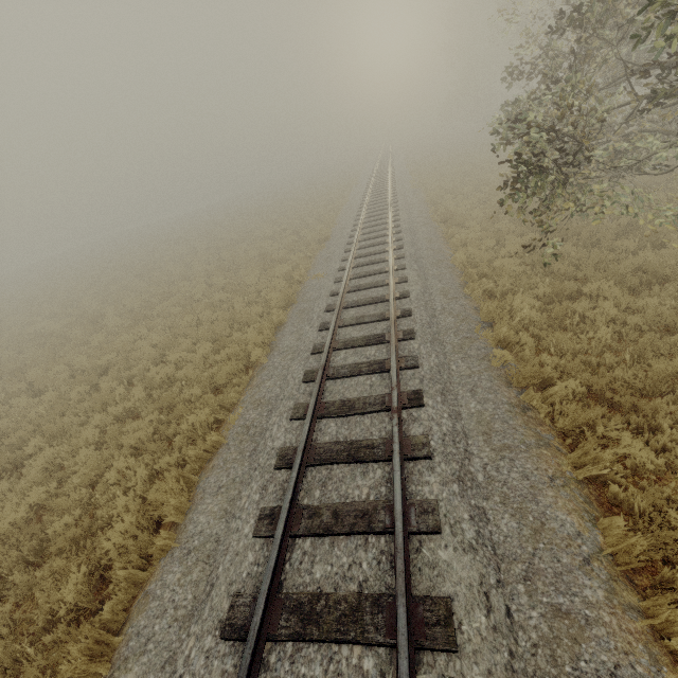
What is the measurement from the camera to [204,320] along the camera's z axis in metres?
13.1

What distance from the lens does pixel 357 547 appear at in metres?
4.18

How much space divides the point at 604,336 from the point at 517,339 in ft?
4.89

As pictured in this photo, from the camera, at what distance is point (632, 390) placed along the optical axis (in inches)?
209

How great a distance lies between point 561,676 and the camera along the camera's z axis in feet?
9.73

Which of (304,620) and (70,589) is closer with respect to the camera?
(304,620)

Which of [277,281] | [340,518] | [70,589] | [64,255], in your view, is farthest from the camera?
[64,255]

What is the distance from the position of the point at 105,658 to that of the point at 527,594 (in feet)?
16.2

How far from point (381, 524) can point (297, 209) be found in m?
28.3

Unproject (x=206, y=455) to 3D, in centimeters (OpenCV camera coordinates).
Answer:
(-262, 229, 668)

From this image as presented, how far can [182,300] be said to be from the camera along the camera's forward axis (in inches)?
601

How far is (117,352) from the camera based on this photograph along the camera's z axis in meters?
12.6

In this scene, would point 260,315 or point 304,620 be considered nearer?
point 304,620

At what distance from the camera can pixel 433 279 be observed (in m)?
10.4

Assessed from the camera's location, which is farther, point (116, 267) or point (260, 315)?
point (116, 267)

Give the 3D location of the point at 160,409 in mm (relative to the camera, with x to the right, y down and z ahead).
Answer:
(-4525, 1786, 8594)

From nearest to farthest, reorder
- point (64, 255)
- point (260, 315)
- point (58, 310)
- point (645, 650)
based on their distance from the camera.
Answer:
point (645, 650)
point (260, 315)
point (58, 310)
point (64, 255)

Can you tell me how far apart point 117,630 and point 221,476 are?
2.24 metres

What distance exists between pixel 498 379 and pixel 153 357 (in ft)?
34.7

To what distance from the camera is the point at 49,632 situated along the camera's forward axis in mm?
4953

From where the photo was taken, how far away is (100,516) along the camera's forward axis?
20.6ft

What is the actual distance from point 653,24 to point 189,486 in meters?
10.6
